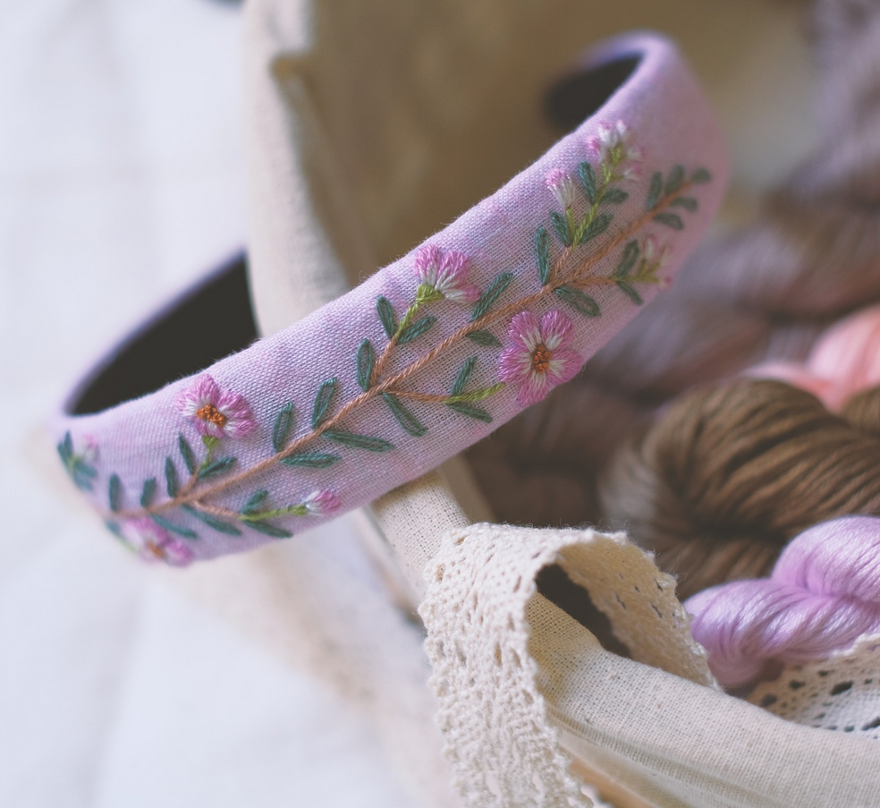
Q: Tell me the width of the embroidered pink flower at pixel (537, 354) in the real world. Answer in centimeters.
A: approx. 1.9 centimeters
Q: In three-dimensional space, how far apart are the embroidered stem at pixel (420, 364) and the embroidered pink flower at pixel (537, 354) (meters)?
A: approx. 0.022 meters
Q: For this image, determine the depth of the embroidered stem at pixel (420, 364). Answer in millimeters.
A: approx. 225 millimeters
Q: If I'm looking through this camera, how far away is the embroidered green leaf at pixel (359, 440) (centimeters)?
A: approx. 22.6 centimeters
